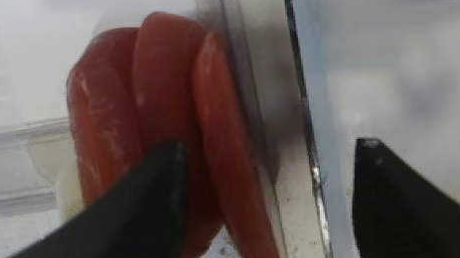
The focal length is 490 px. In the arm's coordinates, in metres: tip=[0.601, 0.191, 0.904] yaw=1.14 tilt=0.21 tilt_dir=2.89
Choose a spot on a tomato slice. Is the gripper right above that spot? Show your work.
Tomato slice: pixel (228, 144)
Going straight down, the gripper lands at: (275, 102)
Error right in the image ≈ -0.012 m
Error up in the image ≈ 0.002 m
Image right, in the arm's axes = (cos(yaw), sin(yaw)) = (cos(1.14), sin(1.14)) = (0.418, 0.909)
Image up, in the arm's axes = (-sin(yaw), cos(yaw)) = (-0.909, 0.418)
Move = error right × image right + error up × image up = -0.012 × (0.418, 0.909) + 0.002 × (-0.909, 0.418) = (-0.007, -0.010) m
Target = tip + move = (0.601, 0.191) + (-0.007, -0.010) = (0.594, 0.181) m
Length of the move = √((-0.007)² + (-0.010)²) = 0.012 m
Lined up (within 0.02 m)? 0.012 < 0.02, so yes
